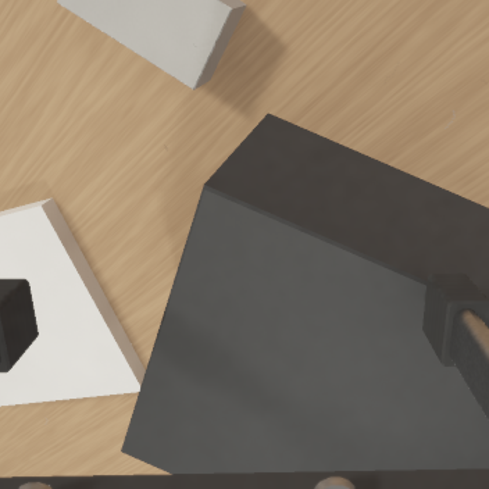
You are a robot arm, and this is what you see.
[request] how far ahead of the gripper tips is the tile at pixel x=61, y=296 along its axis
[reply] approx. 10.9 cm
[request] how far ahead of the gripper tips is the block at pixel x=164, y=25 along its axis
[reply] approx. 6.6 cm
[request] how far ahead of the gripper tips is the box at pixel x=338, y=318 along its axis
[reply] approx. 1.0 cm
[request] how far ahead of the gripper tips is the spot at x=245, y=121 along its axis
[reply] approx. 8.4 cm
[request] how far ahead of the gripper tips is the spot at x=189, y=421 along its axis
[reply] approx. 2.8 cm
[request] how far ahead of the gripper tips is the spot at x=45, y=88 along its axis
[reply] approx. 10.1 cm
